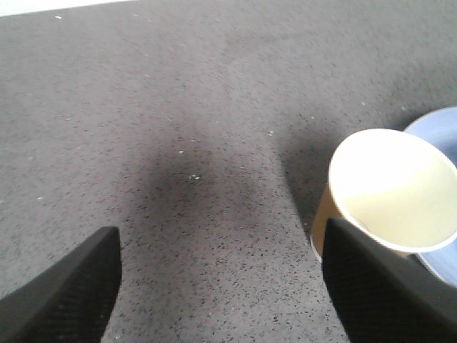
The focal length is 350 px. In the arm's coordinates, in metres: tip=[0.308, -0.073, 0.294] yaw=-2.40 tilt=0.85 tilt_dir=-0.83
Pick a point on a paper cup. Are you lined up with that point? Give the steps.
Paper cup: pixel (393, 182)
Where the gripper would land, going straight down: (216, 303)
Offset right in the picture ≈ 0.134 m
Offset up in the picture ≈ 0.078 m
Picture right, in the arm's axes = (cos(yaw), sin(yaw)) = (cos(-2.40), sin(-2.40)) = (-0.737, -0.675)
Picture up, in the arm's axes = (-sin(yaw), cos(yaw)) = (0.675, -0.737)
Move = offset right · picture right + offset up · picture up = 0.134 · (-0.737, -0.675) + 0.078 · (0.675, -0.737) = (-0.046, -0.148) m
Goal = tip + move = (0.308, -0.073) + (-0.046, -0.148) = (0.262, -0.221) m
Distance to move = √((-0.046)² + (-0.148)²) = 0.155 m
Lined up (within 0.02 m)? 0.155 ≥ 0.02, so no
